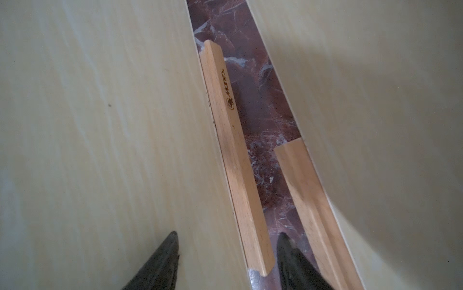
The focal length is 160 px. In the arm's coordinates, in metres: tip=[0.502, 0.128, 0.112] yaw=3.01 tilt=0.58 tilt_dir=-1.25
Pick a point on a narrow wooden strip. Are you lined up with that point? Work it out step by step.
Narrow wooden strip: pixel (241, 182)
Going straight down, the gripper lands at: (240, 216)
Offset right in the image ≈ 0.002 m
Offset up in the image ≈ 0.025 m
Image right, in the arm's axes = (cos(yaw), sin(yaw)) = (cos(3.01), sin(3.01)) = (-0.991, 0.131)
Image up, in the arm's axes = (-sin(yaw), cos(yaw)) = (-0.131, -0.991)
Move = offset right × image right + offset up × image up = 0.002 × (-0.991, 0.131) + 0.025 × (-0.131, -0.991) = (-0.005, -0.025) m
New position = tip + move = (0.502, 0.128) + (-0.005, -0.025) = (0.497, 0.103) m
Length of the move = √((-0.005)² + (-0.025)²) = 0.025 m
Lined up (within 0.02 m)? 0.025 ≥ 0.02, so no
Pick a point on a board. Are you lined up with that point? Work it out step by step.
Board: pixel (113, 175)
Going straight down, the gripper lands at: (240, 216)
Offset right in the image ≈ -0.051 m
Offset up in the image ≈ 0.036 m
Image right, in the arm's axes = (cos(yaw), sin(yaw)) = (cos(3.01), sin(3.01)) = (-0.991, 0.131)
Image up, in the arm's axes = (-sin(yaw), cos(yaw)) = (-0.131, -0.991)
Move = offset right × image right + offset up × image up = -0.051 × (-0.991, 0.131) + 0.036 × (-0.131, -0.991) = (0.046, -0.042) m
New position = tip + move = (0.502, 0.128) + (0.046, -0.042) = (0.548, 0.086) m
Length of the move = √(0.046² + (-0.042)²) = 0.062 m
Lined up (within 0.02 m)? 0.062 ≥ 0.02, so no
